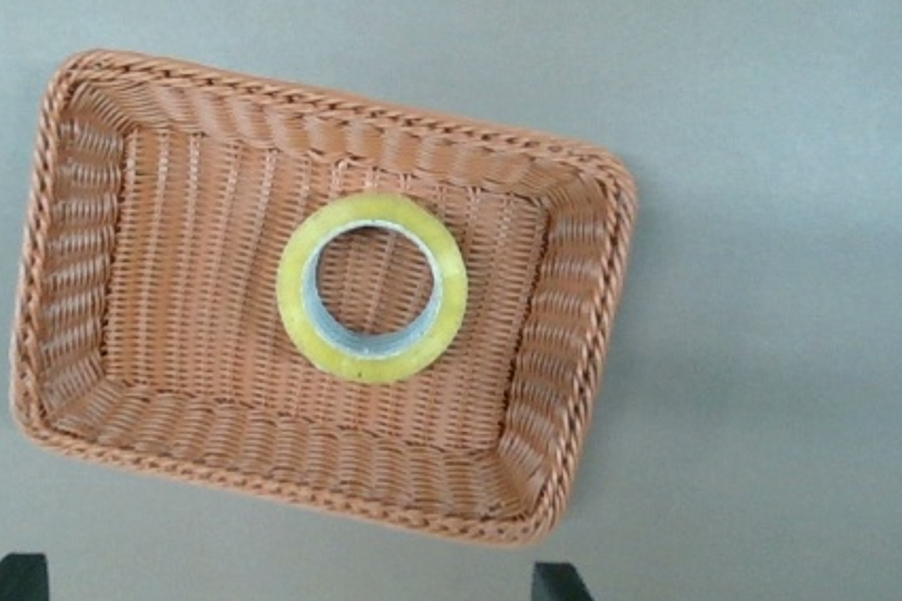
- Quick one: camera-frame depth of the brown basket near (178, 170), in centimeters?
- Around 52.9 cm.
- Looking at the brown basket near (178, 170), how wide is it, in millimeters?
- Around 244 mm.
